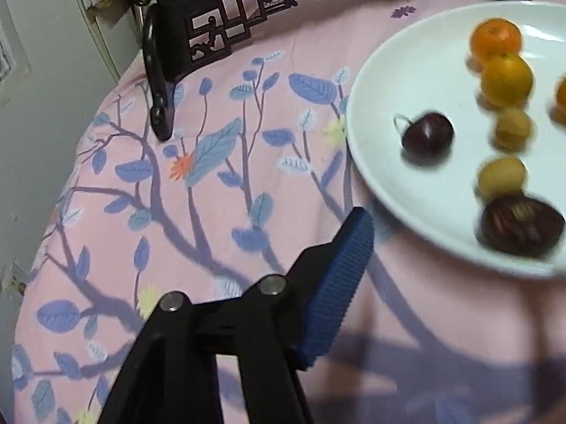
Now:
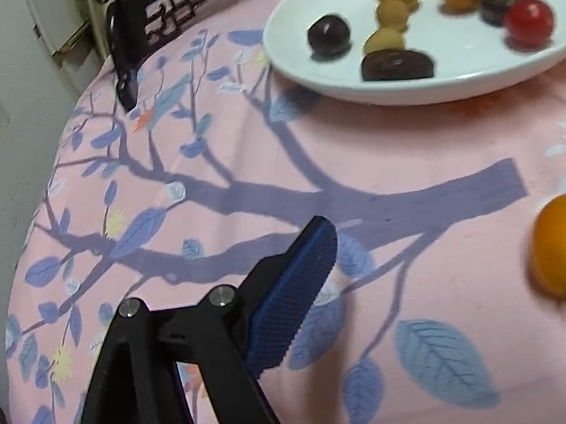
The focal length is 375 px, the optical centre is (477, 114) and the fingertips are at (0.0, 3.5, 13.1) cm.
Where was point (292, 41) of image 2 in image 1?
[378, 125]
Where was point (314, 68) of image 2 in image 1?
[406, 178]
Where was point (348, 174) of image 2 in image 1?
[452, 333]
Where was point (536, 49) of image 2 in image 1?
out of view
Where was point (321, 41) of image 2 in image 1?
[418, 142]
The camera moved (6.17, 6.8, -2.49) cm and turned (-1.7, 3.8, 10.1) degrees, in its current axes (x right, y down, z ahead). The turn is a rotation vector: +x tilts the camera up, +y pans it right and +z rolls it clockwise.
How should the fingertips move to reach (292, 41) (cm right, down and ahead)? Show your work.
Same point in image 1: (378, 125)
Lens distortion: too large to triangulate
Depth by eye ≈ 24.5 cm
Right of the camera ≈ -13.5 cm
Down from the camera ≈ -5.3 cm
Offset = (right, down, depth) - fingertips = (-13.5, -5.3, 24.5) - (0.0, 3.5, 13.1) = (-13.5, -8.8, 11.4) cm
Between the fingers? no
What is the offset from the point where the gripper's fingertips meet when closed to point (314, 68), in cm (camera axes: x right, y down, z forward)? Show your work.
Same point in image 1: (406, 178)
Lens distortion: significant, but it mostly cancels in the depth
Without the rotation = (406, 178) rotated by (1.7, -3.8, -10.1) degrees = (392, 181)
Parallax in y = 181 - 68 = 113 px
Pixels from centre = 181 - 114 = 67 px
Depth = (focal length * move down - pixels from centre * move ahead) / parallax = (375 * 6.8 - 67 * (-2.49)) / 113 = (2550 - (-166.83)) / 113 = 2716.83 / 113 = 24.0 cm
Right of the camera ≈ -11.3 cm
Down from the camera ≈ -3.2 cm
Offset = (right, down, depth) - fingertips = (-11.3, -3.2, 24.0) - (0.0, 3.5, 13.1) = (-11.3, -6.7, 10.9) cm
Between the fingers? no
